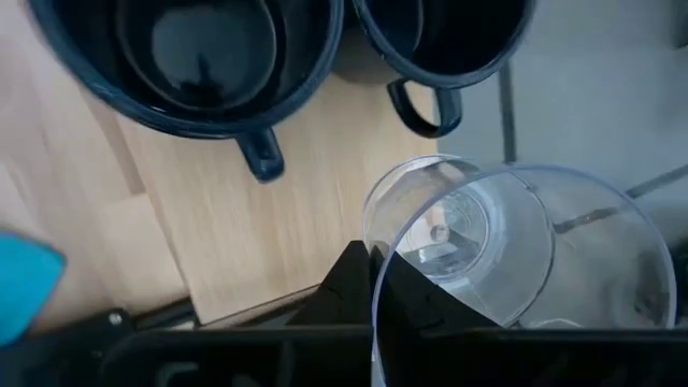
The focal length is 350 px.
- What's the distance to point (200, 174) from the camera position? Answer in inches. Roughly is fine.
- Somewhere near 8 in.
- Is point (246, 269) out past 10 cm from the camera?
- Yes
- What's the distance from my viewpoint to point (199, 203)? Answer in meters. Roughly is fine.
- I'd estimate 0.22 m.
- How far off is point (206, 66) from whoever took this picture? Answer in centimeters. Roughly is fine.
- It's roughly 20 cm from the lens.
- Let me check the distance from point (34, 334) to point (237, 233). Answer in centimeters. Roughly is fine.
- 25 cm
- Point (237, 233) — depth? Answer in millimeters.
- Roughly 230 mm from the viewpoint.
